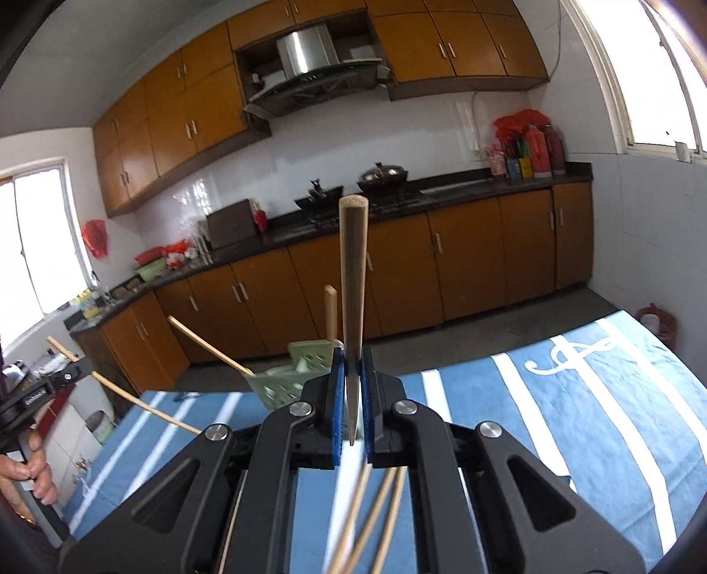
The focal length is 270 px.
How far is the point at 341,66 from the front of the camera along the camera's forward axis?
111.7cm

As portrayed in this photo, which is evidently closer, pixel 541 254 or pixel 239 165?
pixel 541 254

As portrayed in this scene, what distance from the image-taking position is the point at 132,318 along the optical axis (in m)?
1.35

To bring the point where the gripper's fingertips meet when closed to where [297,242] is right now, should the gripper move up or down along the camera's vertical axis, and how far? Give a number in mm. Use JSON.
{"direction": "up", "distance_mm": 269}

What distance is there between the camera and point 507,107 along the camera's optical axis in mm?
1455

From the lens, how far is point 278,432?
64mm

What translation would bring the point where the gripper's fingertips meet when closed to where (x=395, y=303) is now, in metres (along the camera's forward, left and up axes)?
(1.381, -0.232, -0.054)

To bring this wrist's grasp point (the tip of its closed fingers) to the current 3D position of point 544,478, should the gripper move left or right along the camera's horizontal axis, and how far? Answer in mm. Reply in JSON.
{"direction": "right", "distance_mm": 45}

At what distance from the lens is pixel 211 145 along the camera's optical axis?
1.39 metres

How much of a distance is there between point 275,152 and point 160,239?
137.0 cm

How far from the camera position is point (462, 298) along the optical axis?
1470mm

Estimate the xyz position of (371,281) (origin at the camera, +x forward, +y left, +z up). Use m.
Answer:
(1.464, -0.097, 0.027)

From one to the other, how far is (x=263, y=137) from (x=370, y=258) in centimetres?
118.8

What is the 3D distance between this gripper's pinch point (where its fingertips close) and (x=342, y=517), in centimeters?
25.6

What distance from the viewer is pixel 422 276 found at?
1433mm

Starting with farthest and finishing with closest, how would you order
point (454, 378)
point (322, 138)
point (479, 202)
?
point (322, 138), point (479, 202), point (454, 378)

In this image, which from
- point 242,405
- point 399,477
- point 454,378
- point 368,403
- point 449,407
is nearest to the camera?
point 368,403

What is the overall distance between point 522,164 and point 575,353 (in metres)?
1.60

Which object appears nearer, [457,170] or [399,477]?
[399,477]

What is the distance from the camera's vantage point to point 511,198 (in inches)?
47.98

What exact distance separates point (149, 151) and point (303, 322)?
1.71 meters

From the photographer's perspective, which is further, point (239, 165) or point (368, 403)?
point (239, 165)

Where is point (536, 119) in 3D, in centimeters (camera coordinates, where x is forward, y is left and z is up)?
(127.0, -123.5, 113.1)

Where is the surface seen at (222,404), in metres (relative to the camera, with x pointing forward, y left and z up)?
(0.476, 0.269, -0.241)

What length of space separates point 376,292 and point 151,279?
1.85m

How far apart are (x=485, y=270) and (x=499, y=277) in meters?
0.10

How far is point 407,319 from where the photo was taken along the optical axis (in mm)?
1548
